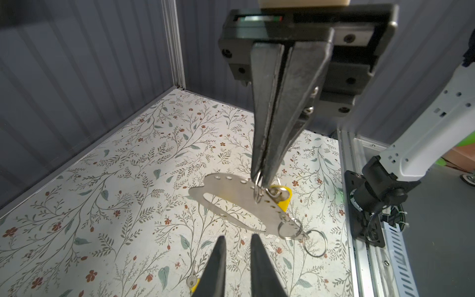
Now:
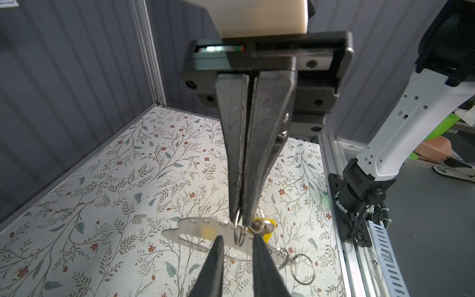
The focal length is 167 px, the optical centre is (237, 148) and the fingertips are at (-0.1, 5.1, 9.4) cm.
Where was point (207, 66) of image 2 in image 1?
[244, 34]
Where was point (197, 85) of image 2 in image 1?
[232, 54]
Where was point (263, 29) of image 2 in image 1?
[304, 0]
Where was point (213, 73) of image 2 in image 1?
[250, 42]
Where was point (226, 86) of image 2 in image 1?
[261, 55]
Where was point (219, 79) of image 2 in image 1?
[255, 47]
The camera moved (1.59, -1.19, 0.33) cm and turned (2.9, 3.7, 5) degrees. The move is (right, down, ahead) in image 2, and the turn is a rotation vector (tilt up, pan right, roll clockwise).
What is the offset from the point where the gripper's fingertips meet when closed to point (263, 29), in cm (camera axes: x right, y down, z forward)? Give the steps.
Match in image 1: (304, 0)
Lens distortion: small
With the camera's turn undone = (304, 0) rotated by (-2.9, -3.7, -5) degrees = (277, 13)
Disparity in y = 13 - 29 = -16 px
Pixels from centre = 13 - 148 = -135 px
Depth = (focal length · move down - pixels from centre · move ahead) / disparity = (167 · (-1.19) - (-135) · 0.33) / (-16) = (-198.73 - (-44.55)) / (-16) = -154.18 / (-16) = 9.6 cm
Right of the camera ≈ 1.5 cm
Down from the camera ≈ -6.4 cm
From the fingertips = (right, down, depth) - fingertips = (1.5, -6.4, 9.6) - (-0.1, 5.1, 9.4) = (1.6, -11.5, 0.2) cm
Between the fingers? no
